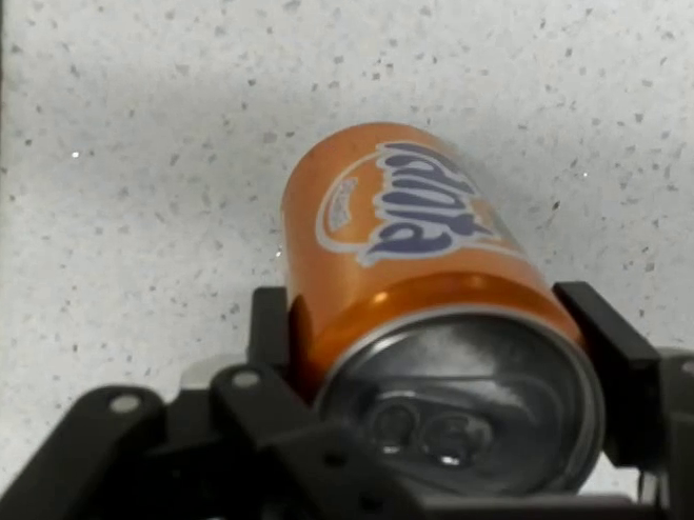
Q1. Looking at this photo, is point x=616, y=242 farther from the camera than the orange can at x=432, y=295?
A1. yep

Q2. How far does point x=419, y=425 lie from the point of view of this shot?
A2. Its depth is about 143 mm.

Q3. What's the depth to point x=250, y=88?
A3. Somewhere near 213 mm.

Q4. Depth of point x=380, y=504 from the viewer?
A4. Roughly 86 mm.

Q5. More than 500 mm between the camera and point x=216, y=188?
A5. nope

